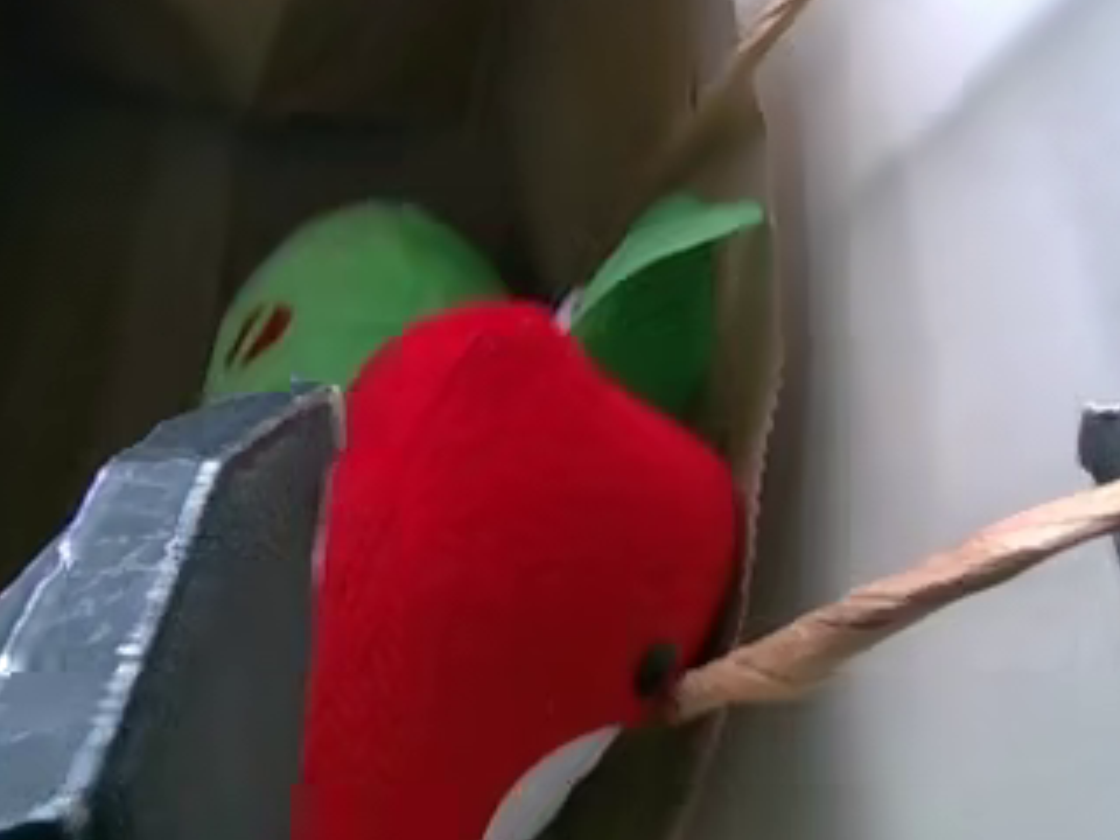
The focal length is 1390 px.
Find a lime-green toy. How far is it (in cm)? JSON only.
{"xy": [348, 302], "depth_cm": 21.8}
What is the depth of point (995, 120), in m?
0.160
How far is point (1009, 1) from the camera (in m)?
0.162
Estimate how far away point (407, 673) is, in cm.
13.7
